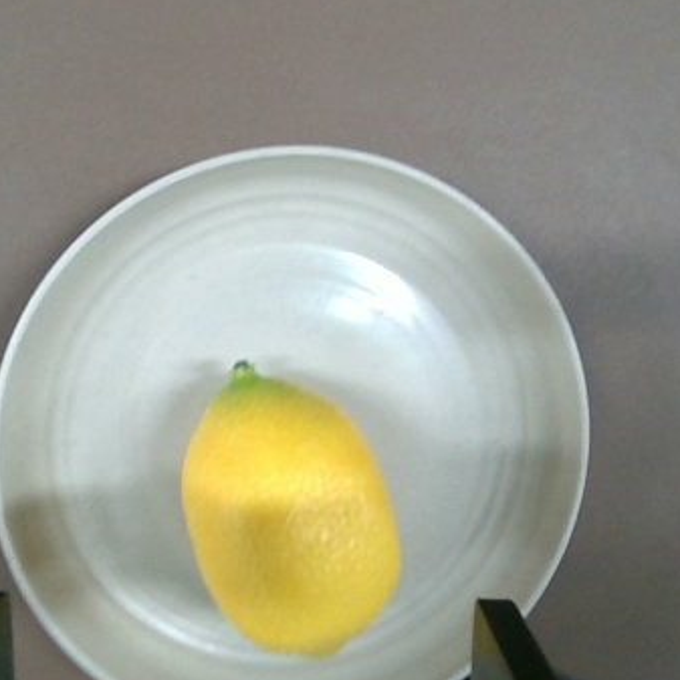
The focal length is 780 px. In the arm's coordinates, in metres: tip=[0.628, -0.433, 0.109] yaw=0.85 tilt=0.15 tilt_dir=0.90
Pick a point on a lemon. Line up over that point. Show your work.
Lemon: at (291, 513)
Where the gripper would land: (226, 549)
Error right in the image: about 0.018 m
Error up in the image: about 0.011 m
Image right, in the arm's axes = (cos(yaw), sin(yaw)) = (cos(0.85), sin(0.85)) = (0.660, 0.751)
Image up, in the arm's axes = (-sin(yaw), cos(yaw)) = (-0.751, 0.660)
Move = error right * image right + error up * image up = 0.018 * (0.660, 0.751) + 0.011 * (-0.751, 0.660) = (0.004, 0.021) m
New position = tip + move = (0.628, -0.433) + (0.004, 0.021) = (0.632, -0.412) m
Length of the move = sqrt(0.004^2 + 0.021^2) = 0.021 m
Lined up before the move (within 0.02 m)? 0.021 >= 0.02, so no
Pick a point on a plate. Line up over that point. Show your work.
Plate: at (446, 293)
Where the gripper would land: (226, 549)
Error right in the image: about 0.078 m
Error up in the image: about 0.069 m
Image right, in the arm's axes = (cos(yaw), sin(yaw)) = (cos(0.85), sin(0.85)) = (0.660, 0.751)
Image up, in the arm's axes = (-sin(yaw), cos(yaw)) = (-0.751, 0.660)
Move = error right * image right + error up * image up = 0.078 * (0.660, 0.751) + 0.069 * (-0.751, 0.660) = (0.000, 0.104) m
New position = tip + move = (0.628, -0.433) + (0.000, 0.104) = (0.628, -0.329) m
Length of the move = sqrt(0.000^2 + 0.104^2) = 0.104 m
Lined up before the move (within 0.02 m)? 0.104 >= 0.02, so no
